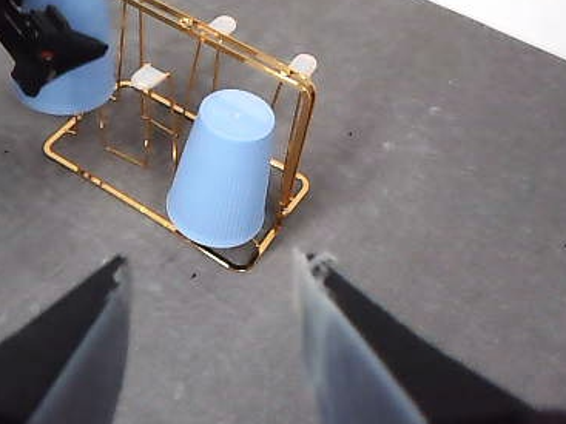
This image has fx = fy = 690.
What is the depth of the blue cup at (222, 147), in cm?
54.9
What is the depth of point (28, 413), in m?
0.076
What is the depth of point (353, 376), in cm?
9.9
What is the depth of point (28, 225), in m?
0.587
